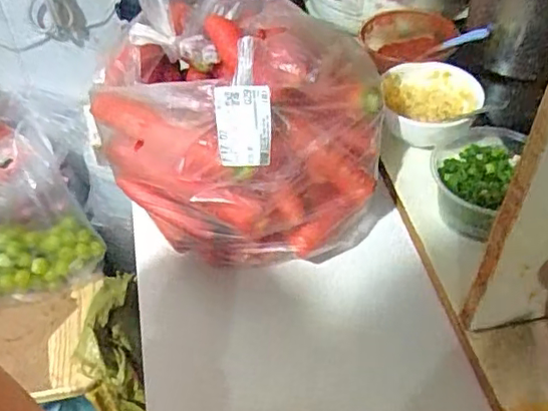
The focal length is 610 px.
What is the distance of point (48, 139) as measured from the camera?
3.822 feet

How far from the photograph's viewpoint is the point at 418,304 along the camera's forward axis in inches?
22.71

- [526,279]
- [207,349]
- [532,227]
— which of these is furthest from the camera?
[207,349]

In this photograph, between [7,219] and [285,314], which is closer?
[285,314]

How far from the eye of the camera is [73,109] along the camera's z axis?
113.5 centimetres

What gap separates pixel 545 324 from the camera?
0.520 meters

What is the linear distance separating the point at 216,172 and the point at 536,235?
0.820ft

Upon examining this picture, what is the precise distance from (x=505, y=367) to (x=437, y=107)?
0.311m

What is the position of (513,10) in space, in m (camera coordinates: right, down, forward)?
(0.247, -0.203, 0.649)

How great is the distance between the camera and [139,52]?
0.658 meters

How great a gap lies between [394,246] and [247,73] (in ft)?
0.772

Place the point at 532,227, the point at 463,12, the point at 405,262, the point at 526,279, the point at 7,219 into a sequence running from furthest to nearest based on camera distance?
the point at 7,219 → the point at 463,12 → the point at 405,262 → the point at 526,279 → the point at 532,227

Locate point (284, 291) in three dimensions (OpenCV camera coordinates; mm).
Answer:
(10, 84, 599)

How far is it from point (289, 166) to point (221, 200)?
7.2cm

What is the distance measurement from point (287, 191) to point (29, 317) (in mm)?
741

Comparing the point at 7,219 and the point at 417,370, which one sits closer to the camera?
the point at 417,370

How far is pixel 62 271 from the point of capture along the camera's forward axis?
3.620 feet

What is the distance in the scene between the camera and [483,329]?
0.535m

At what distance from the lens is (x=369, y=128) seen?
605 millimetres

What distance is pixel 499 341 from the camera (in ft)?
1.717

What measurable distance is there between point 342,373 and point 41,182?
0.739 meters

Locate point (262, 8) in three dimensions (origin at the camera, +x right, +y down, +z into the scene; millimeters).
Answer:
(-13, -218, 671)
